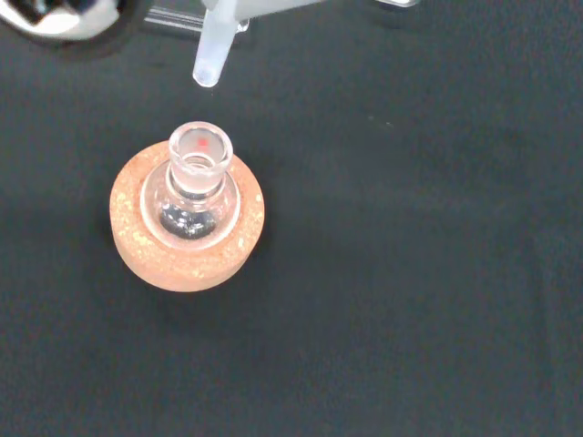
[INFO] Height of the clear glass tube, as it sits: 0.088 m
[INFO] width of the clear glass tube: 0.046 m
